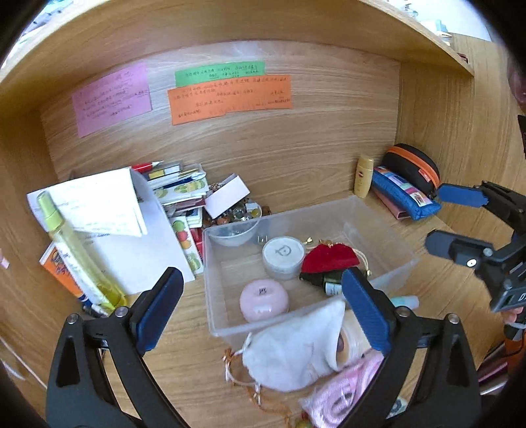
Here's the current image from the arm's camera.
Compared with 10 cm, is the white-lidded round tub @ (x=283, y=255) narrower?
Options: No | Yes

Yes

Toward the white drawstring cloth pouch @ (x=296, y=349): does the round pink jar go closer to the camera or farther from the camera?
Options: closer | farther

closer

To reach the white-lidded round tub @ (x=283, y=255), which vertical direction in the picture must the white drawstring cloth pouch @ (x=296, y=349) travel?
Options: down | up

up

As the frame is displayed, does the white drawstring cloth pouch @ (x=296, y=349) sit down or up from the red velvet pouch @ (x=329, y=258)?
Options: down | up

down

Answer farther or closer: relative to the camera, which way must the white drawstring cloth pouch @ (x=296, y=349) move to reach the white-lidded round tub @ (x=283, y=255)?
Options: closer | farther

farther

